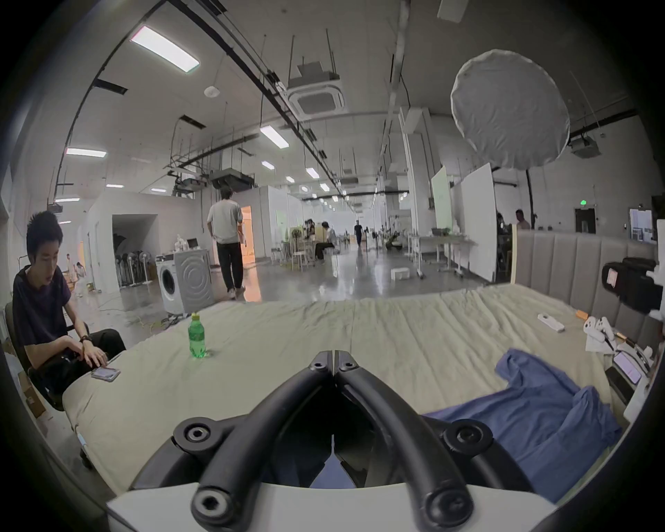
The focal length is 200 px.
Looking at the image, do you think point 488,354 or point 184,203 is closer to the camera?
point 488,354

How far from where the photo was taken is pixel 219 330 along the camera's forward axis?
2.451 feet

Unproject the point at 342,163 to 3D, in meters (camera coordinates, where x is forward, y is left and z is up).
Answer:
(7.552, -0.396, 4.334)

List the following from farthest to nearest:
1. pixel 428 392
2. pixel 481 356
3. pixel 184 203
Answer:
pixel 184 203 → pixel 481 356 → pixel 428 392

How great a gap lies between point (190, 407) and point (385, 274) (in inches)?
150.96

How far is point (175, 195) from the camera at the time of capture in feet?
18.510

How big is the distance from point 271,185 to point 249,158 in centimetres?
148.3

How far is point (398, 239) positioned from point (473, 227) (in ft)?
13.958

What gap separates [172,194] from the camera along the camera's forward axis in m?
5.509

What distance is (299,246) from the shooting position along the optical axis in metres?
5.827

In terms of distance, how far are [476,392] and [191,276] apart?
282.7cm

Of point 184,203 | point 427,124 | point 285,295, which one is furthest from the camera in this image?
point 184,203

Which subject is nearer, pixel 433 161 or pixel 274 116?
pixel 274 116

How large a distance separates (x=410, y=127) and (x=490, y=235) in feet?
11.371

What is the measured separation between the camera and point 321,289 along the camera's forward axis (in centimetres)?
331.3

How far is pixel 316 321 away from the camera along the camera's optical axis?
0.810 meters

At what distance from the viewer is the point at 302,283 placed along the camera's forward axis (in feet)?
12.578

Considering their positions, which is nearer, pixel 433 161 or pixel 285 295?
pixel 285 295

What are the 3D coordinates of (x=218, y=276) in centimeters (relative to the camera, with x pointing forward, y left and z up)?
(505.6, 327.6, -28.8)

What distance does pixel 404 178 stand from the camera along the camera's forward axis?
6.779m

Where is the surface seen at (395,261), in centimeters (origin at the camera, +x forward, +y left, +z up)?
(506.0, -164.5, 13.8)

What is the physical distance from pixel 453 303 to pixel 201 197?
28.309 ft

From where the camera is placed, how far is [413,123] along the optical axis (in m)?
3.600
